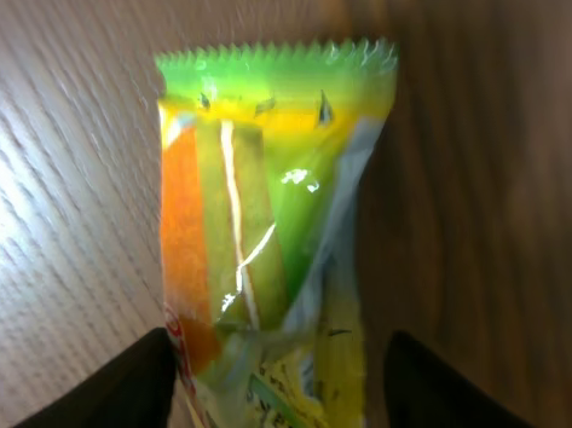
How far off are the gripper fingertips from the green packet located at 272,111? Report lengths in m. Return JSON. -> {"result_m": 0.057}
